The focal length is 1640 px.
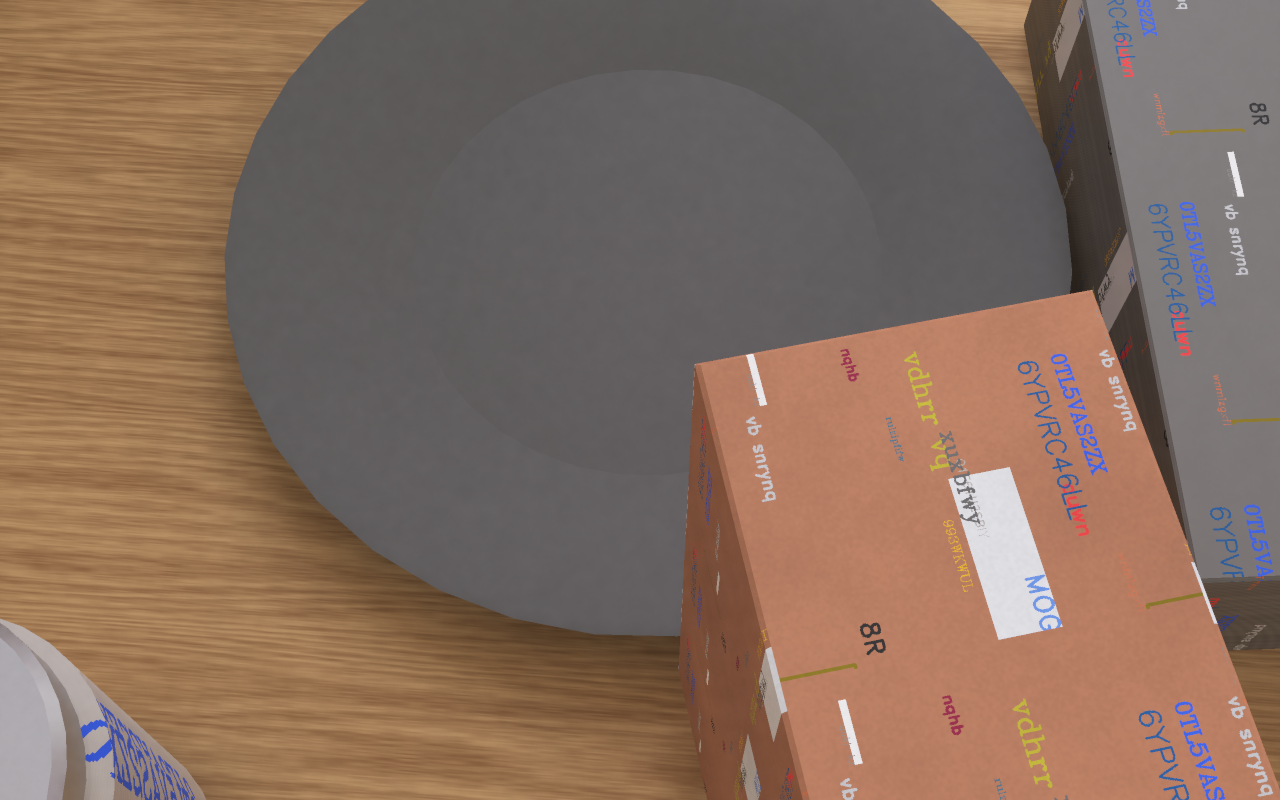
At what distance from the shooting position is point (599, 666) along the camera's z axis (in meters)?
0.408

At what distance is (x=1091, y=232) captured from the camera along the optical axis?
431mm

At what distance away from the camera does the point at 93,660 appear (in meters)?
0.410

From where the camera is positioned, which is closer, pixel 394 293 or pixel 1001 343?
pixel 1001 343

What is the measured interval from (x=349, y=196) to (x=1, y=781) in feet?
0.697

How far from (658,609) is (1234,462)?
0.137 metres

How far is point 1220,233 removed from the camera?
1.310 ft

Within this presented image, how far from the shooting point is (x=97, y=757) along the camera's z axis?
1.000 ft

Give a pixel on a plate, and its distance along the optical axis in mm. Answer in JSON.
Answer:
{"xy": [596, 251], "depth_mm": 456}

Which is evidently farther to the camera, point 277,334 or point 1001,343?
point 277,334

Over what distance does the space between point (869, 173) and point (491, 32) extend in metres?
0.118

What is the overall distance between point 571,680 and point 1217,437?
0.164m

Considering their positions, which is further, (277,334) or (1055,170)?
(1055,170)

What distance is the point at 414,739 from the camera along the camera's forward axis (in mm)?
401

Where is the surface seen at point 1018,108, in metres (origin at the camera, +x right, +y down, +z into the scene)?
(0.105, -0.081, 0.458)

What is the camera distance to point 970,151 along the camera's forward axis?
18.01 inches

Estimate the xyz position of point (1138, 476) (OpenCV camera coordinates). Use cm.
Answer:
(7.5, 1.2, 24.8)

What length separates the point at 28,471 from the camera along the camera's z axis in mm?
432
